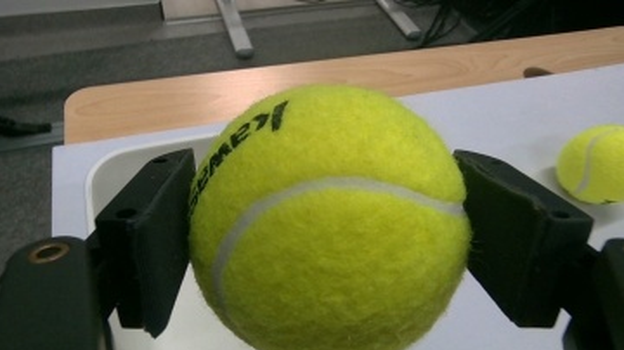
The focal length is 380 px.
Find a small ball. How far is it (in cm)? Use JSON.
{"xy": [607, 165], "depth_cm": 29.2}
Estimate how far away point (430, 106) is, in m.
0.390
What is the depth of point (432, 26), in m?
1.836
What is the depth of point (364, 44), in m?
1.722
